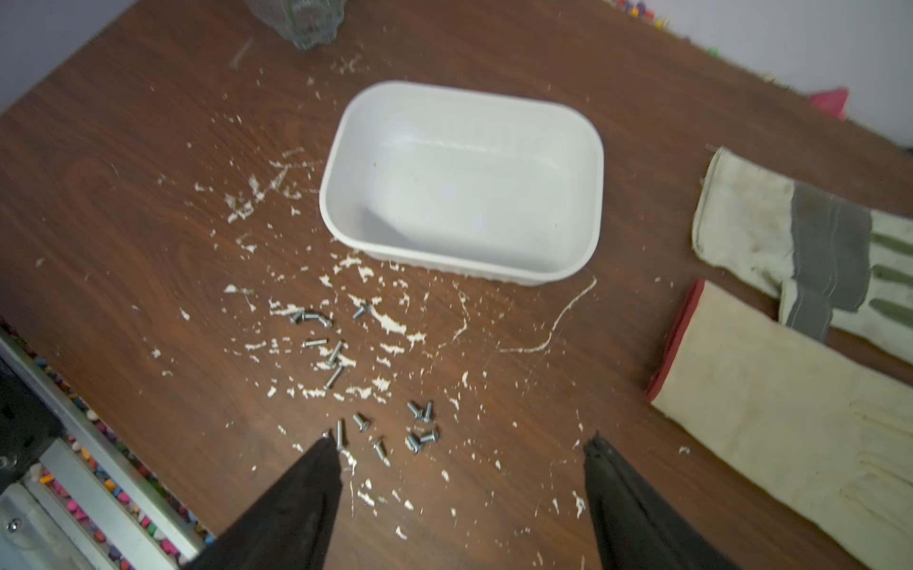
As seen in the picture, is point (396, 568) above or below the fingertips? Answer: Point (396, 568) appears below the fingertips in the picture.
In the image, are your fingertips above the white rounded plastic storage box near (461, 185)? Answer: No.
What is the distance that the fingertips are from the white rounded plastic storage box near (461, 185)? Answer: About 11.6 in straight-line.
